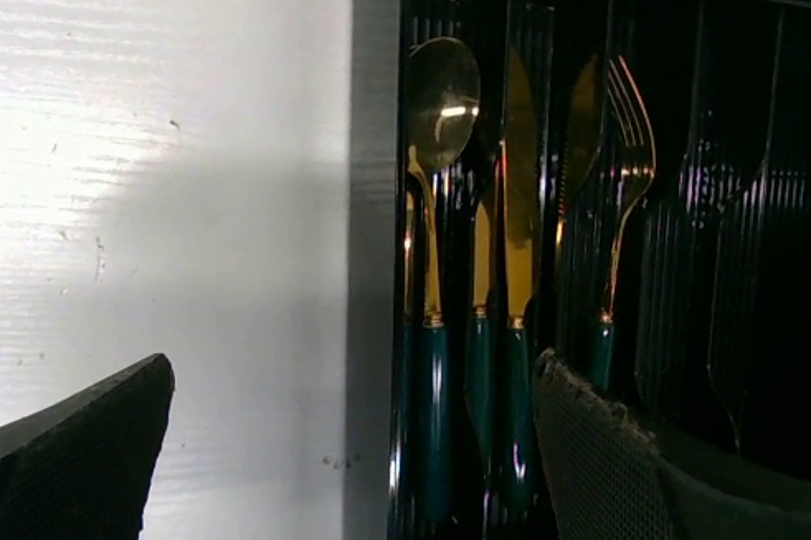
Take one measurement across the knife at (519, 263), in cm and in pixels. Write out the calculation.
Real size ≈ 18.6 cm
Opposite edges: (518, 511), (521, 60)
Apparent size = √((521 − 518)² + (511 − 60)²) = 451 px
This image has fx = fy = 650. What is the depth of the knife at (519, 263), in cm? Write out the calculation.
Depth = focal length × real size ÷ apparent size = 650 × 18.6 ÷ 451 = 26.8 cm
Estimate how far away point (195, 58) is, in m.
0.223
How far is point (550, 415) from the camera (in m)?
0.131
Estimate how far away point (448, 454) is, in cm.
25.6
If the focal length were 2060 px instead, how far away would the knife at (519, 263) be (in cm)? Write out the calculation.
Depth = focal length × real size ÷ apparent size = 2060 × 18.6 ÷ 451 = 85.0 cm
